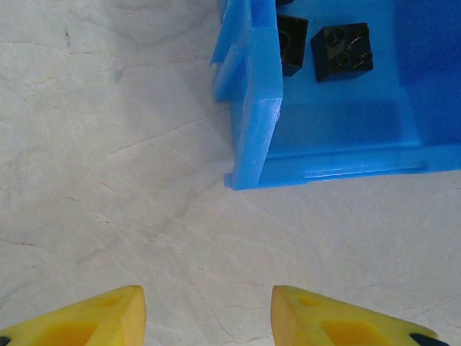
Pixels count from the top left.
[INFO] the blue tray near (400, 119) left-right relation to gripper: Right.
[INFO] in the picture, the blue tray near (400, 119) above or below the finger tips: Above.
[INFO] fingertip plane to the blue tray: 163 millimeters.
